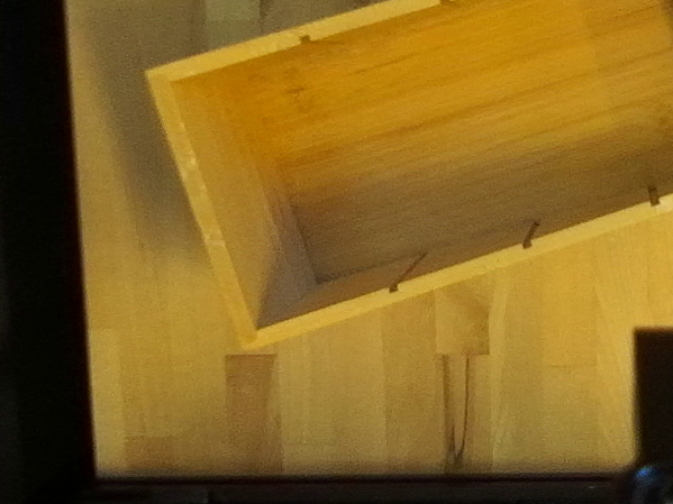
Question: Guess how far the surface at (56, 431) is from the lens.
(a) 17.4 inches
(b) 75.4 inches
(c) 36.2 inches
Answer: (c) 36.2 inches

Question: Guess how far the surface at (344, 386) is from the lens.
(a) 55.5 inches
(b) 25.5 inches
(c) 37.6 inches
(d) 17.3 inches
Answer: (b) 25.5 inches

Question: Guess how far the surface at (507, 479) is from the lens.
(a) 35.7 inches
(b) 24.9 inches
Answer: (b) 24.9 inches

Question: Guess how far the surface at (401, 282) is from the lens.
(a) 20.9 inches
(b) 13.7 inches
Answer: (a) 20.9 inches

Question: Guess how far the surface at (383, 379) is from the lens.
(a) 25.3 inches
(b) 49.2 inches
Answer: (a) 25.3 inches

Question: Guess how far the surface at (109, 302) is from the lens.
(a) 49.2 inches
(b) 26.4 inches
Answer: (b) 26.4 inches

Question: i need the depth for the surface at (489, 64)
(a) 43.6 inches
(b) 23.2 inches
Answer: (b) 23.2 inches

